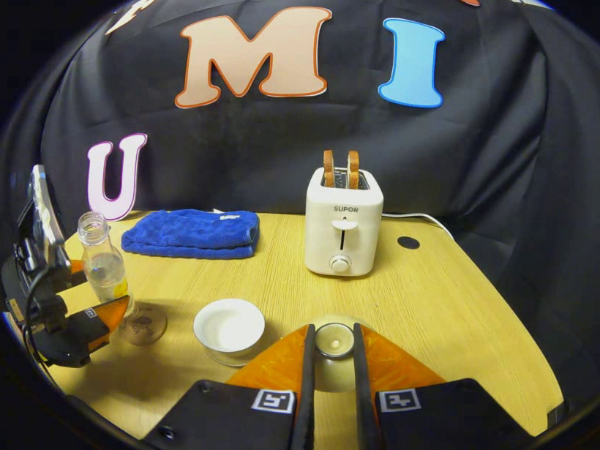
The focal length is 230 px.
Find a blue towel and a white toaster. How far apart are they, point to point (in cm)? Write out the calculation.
Blue towel: pixel (197, 234), depth ≈ 45.8 cm
White toaster: pixel (343, 210), depth ≈ 34.9 cm
Difference across the image ≈ 32.3 cm
Depth difference = 45.8 - 34.9 = 10.9 cm
Total distance = √(difference across the image² + depth difference²) = √(32.3² + 10.9²) = 34.1 cm
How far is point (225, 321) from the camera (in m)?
0.244
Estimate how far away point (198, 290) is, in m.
0.349
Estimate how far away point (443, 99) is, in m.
0.453
